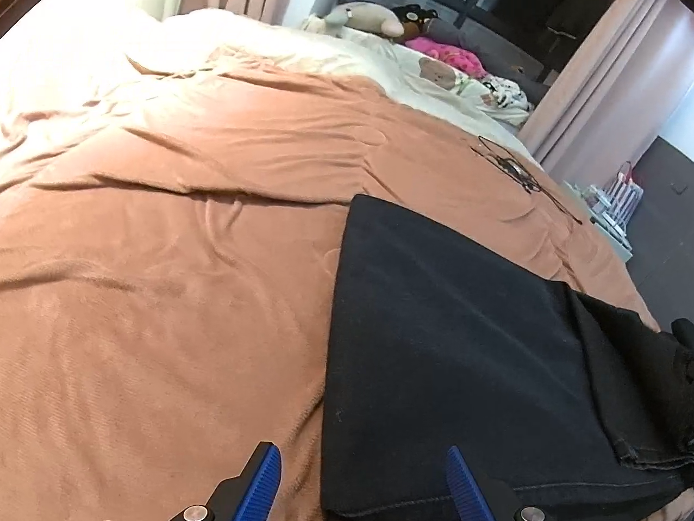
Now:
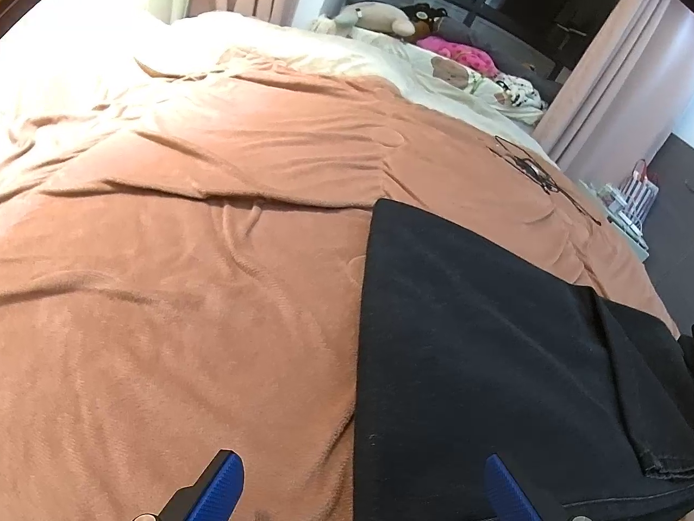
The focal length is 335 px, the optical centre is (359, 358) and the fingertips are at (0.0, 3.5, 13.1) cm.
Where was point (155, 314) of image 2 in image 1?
[138, 300]
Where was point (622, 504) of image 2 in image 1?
[596, 490]
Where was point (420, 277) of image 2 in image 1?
[393, 268]
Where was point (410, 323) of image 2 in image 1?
[380, 310]
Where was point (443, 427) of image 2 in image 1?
[410, 407]
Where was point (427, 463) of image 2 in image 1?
[394, 440]
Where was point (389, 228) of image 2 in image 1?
[365, 222]
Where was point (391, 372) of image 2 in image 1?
[360, 354]
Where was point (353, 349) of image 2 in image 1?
[325, 334]
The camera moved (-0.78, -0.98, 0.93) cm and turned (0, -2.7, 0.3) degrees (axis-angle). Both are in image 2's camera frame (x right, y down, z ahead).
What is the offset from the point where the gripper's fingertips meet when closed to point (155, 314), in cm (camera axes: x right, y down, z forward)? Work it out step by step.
Match in image 1: (138, 300)
Lens distortion: too large to triangulate
Depth by eye ~ 17.4 cm
Right of the camera ~ -12.4 cm
Down from the camera ~ -2.6 cm
From the fingertips = (right, down, depth) - fingertips = (-12.4, -2.6, 17.4) - (0.0, 3.5, 13.1) = (-12.4, -6.1, 4.3) cm
Between the fingers? no
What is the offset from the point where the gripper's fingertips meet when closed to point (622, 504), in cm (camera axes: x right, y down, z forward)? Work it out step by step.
Match in image 1: (596, 490)
Lens distortion: too large to triangulate
Depth by eye ~ 16.9 cm
Right of the camera ~ 19.1 cm
Down from the camera ~ 10.6 cm
From the fingertips = (right, down, depth) - fingertips = (19.1, 10.6, 16.9) - (0.0, 3.5, 13.1) = (19.1, 7.1, 3.8) cm
Between the fingers? no
